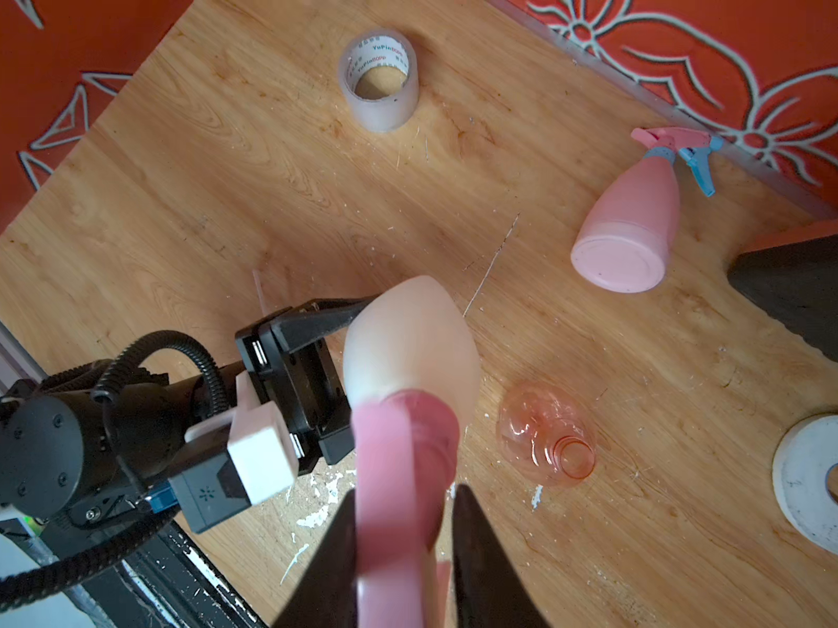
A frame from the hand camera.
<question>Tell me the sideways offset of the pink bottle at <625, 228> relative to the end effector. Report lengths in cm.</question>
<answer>right: 19.0</answer>
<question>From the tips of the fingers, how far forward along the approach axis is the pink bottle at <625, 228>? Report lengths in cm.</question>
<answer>24.9</answer>
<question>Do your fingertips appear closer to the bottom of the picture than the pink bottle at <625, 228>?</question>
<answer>yes</answer>
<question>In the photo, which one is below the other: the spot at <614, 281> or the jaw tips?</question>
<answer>the jaw tips</answer>
